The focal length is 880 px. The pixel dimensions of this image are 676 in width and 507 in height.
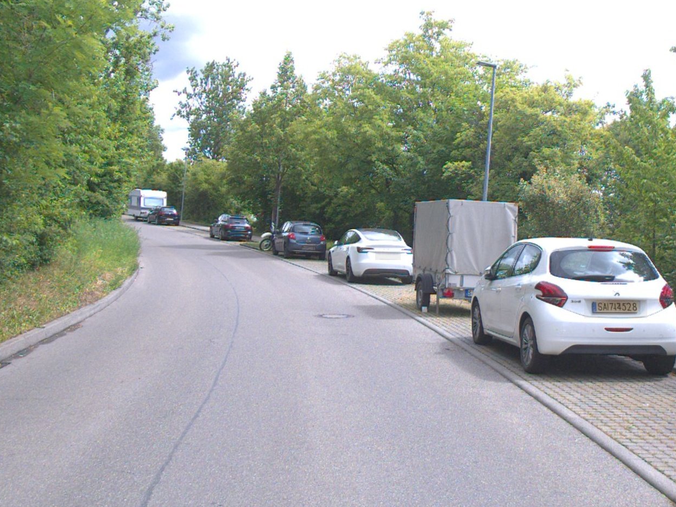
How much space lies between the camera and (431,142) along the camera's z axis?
33.4 m

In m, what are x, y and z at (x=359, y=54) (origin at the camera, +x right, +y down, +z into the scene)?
(0.99, -8.82, 40.66)

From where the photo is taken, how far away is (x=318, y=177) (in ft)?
150

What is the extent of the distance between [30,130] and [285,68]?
32.8m

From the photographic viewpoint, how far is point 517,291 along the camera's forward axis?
10.4 m

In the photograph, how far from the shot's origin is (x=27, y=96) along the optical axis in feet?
41.6

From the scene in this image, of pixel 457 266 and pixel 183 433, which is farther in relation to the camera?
pixel 457 266

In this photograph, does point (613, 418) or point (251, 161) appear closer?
point (613, 418)

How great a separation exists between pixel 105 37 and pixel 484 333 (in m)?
6.98

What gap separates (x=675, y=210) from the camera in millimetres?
17621

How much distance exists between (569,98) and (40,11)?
59.7 feet

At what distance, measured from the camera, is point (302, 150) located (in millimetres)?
43351

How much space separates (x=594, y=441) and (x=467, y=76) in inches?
1183

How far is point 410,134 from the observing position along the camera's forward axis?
35.1 meters

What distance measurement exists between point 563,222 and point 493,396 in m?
14.4

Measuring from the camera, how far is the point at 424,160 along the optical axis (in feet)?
102

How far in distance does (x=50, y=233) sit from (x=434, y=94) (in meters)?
22.3

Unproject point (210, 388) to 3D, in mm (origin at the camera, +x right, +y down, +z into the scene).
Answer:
(-1274, 1286, 8910)

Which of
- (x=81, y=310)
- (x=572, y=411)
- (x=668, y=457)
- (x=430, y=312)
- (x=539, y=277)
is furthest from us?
(x=430, y=312)

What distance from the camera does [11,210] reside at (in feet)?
45.0

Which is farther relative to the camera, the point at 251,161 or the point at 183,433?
the point at 251,161

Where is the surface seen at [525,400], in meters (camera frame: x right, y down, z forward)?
(1.78, 1.34, 8.25)

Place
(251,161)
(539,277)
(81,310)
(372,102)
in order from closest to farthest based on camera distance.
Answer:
(539,277), (81,310), (372,102), (251,161)
